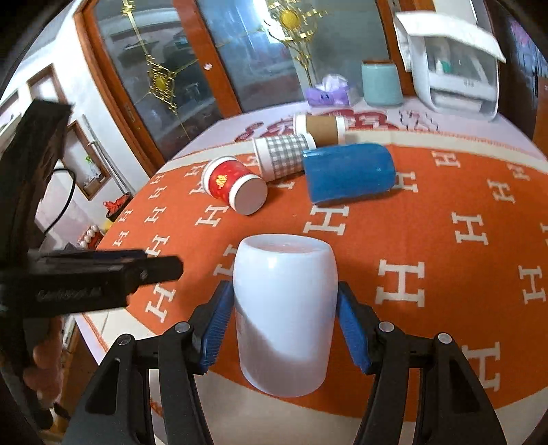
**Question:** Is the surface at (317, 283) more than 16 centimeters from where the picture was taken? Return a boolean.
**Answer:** false

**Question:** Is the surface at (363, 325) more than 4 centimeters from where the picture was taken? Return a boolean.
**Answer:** true

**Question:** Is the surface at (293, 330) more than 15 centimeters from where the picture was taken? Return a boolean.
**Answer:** false

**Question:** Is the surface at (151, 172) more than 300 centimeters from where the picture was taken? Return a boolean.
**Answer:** false

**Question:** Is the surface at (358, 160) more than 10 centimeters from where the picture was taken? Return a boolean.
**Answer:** true

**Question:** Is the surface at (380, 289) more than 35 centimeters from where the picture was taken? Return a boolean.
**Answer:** false

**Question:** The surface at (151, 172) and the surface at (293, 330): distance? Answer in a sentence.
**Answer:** The actual distance between the surface at (151, 172) and the surface at (293, 330) is close to 150.8 centimeters.

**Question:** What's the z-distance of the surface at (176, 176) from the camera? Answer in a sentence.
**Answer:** The distance from the camera to the surface at (176, 176) is 48.9 centimeters.

